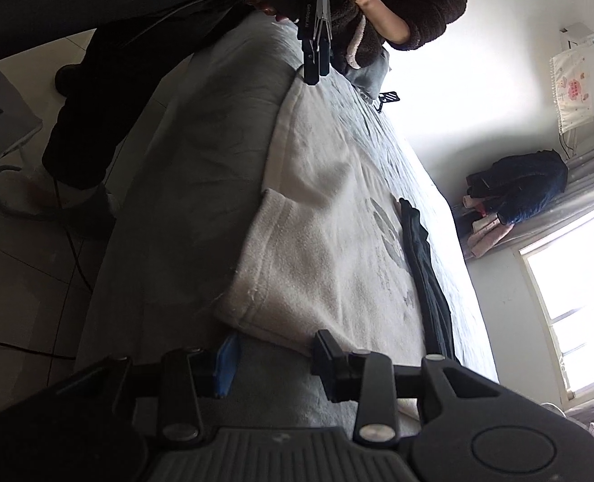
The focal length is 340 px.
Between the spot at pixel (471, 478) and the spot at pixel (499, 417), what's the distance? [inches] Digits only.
0.8
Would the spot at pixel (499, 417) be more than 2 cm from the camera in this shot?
Yes
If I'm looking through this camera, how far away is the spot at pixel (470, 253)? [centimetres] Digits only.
267.2
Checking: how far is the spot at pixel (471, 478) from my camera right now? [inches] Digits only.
1.5
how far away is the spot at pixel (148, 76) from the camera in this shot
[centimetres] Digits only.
34.2
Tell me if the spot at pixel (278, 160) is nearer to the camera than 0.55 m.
Yes
